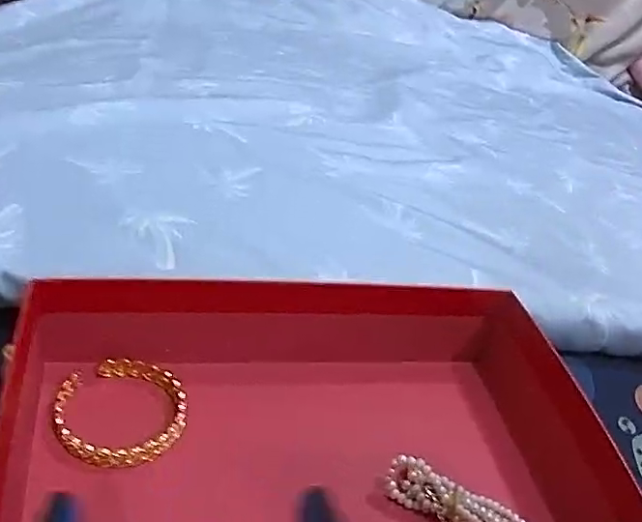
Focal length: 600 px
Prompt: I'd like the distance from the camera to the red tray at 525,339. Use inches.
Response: 11.3

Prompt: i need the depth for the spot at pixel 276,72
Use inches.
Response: 23.9

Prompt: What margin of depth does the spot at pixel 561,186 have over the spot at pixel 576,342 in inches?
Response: 7.2

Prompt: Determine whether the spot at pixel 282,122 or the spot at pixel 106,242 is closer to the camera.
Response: spot at pixel 106,242

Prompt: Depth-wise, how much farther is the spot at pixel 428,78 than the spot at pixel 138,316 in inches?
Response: 18.3

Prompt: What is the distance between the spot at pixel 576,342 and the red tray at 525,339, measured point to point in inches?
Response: 3.2

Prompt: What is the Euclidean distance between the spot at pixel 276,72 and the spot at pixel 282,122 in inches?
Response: 6.3

